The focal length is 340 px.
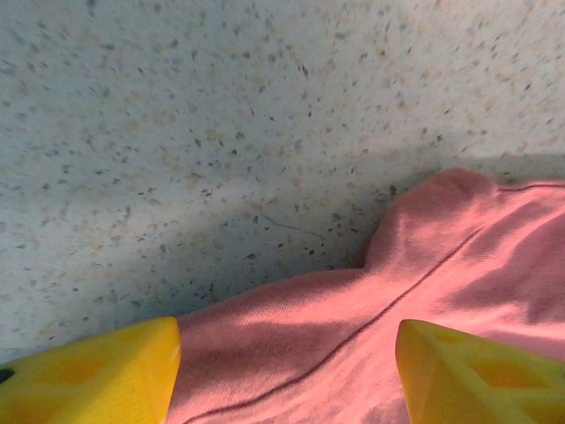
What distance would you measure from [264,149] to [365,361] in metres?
0.093

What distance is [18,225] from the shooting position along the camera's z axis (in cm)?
13.2

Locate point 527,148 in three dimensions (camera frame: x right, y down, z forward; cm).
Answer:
(10.8, -2.8, 14.9)

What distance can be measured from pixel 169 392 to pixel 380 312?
7.8 cm

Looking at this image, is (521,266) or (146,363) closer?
(146,363)

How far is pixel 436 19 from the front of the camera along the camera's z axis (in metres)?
0.139

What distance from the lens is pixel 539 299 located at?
0.158 m

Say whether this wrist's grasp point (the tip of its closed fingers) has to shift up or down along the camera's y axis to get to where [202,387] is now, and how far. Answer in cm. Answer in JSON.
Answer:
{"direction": "down", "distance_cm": 2.3}

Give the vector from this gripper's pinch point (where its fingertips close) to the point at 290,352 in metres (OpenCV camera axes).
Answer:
(0.001, 0.014, 0.024)

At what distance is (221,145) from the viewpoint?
0.136 meters

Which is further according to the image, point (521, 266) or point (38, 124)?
point (521, 266)

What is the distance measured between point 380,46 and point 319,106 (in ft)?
0.115

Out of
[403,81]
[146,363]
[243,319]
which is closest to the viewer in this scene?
[146,363]

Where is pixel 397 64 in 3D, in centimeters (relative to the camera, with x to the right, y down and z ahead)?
(4.7, -6.0, 14.0)

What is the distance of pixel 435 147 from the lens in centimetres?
14.5

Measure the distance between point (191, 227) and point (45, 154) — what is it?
62 millimetres

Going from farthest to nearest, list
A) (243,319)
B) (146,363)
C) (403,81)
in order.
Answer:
(403,81), (243,319), (146,363)

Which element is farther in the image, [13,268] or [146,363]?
[13,268]

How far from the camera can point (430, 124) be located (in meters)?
0.144

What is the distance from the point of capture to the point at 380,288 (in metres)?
0.126

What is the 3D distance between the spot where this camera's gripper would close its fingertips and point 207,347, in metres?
0.038

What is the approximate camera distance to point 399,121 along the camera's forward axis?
0.143 metres

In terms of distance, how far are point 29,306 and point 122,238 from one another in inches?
1.80

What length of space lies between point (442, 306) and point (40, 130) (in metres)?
0.174

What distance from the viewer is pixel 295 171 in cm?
14.1

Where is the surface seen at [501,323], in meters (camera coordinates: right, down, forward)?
(0.101, 0.051, 0.156)

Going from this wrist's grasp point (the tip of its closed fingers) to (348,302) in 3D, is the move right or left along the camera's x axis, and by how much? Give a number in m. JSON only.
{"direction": "right", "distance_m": 0.022}
